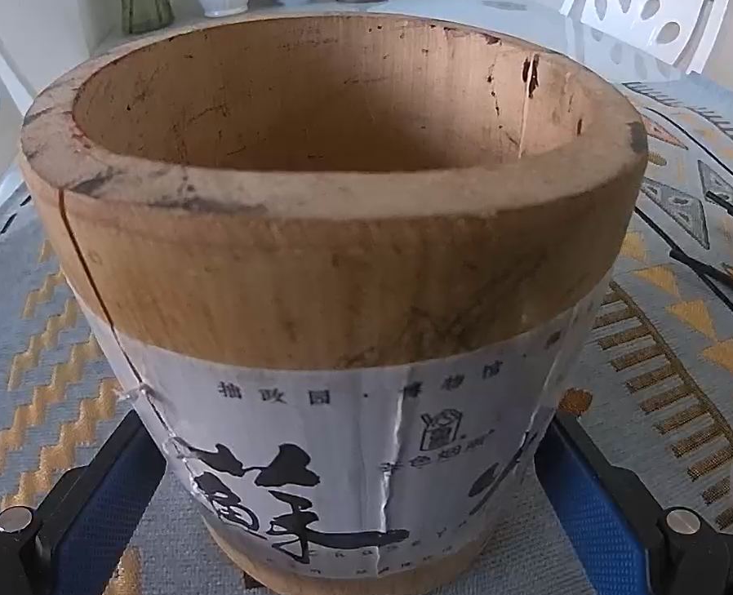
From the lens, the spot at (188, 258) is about 4.2 centimeters away.
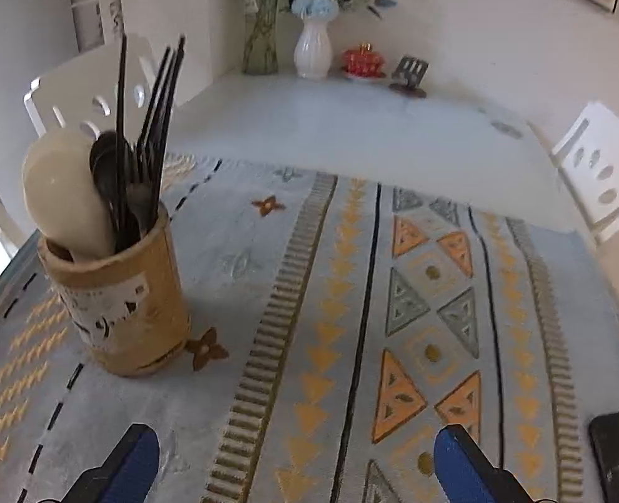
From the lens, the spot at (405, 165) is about 56.7 centimeters away.
